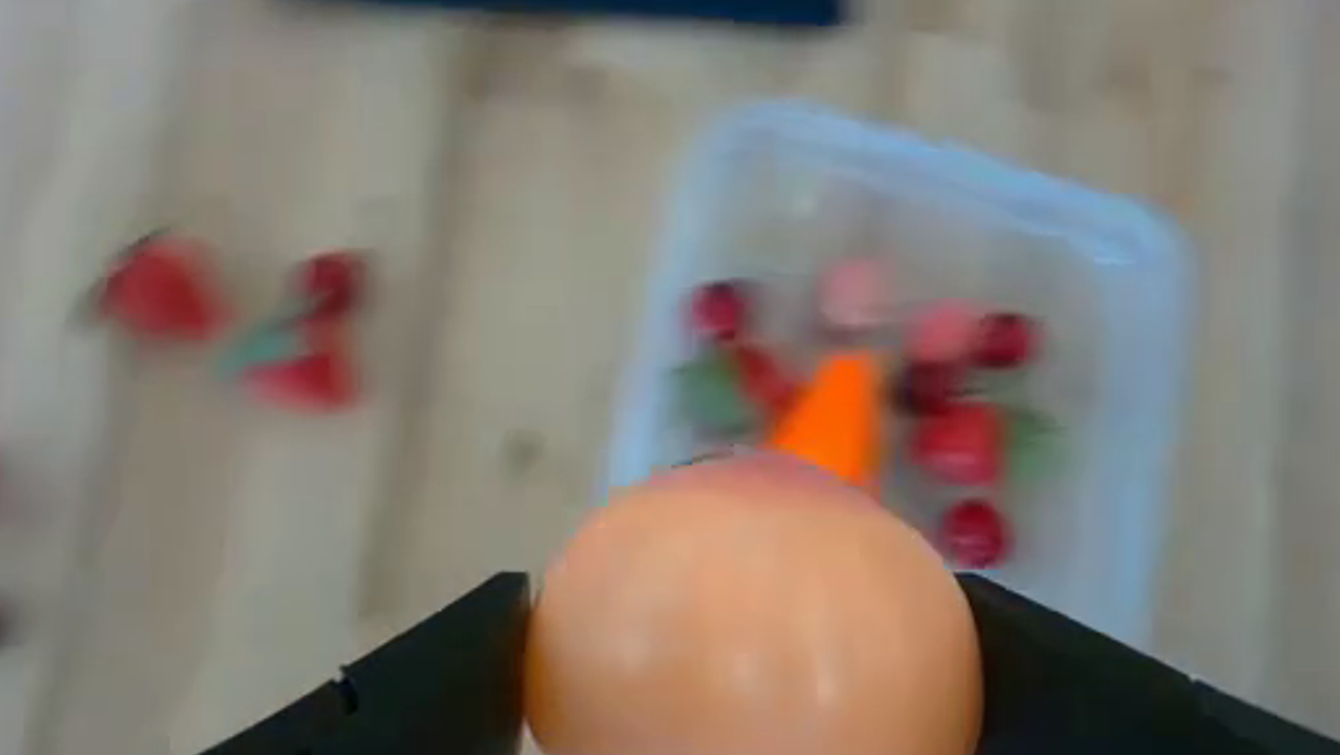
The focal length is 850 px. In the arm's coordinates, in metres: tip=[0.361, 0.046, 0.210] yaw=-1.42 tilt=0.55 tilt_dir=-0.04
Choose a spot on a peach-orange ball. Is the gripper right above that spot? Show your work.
Peach-orange ball: at (753, 670)
Spot straight below the gripper: (735, 610)
Error right in the picture: about -0.003 m
Error up in the picture: about -0.007 m
Picture right, in the arm's axes = (cos(yaw), sin(yaw)) = (cos(-1.42), sin(-1.42)) = (0.150, -0.989)
Picture up, in the arm's axes = (-sin(yaw), cos(yaw)) = (0.989, 0.150)
Move = error right * picture right + error up * picture up = -0.003 * (0.150, -0.989) + (-0.007) * (0.989, 0.150) = (-0.007, 0.002) m
New position = tip + move = (0.361, 0.046) + (-0.007, 0.002) = (0.354, 0.048) m
Distance to move = sqrt((-0.007)^2 + 0.002^2) = 0.007 m
Lined up (within 0.02 m)? 0.007 < 0.02, so yes
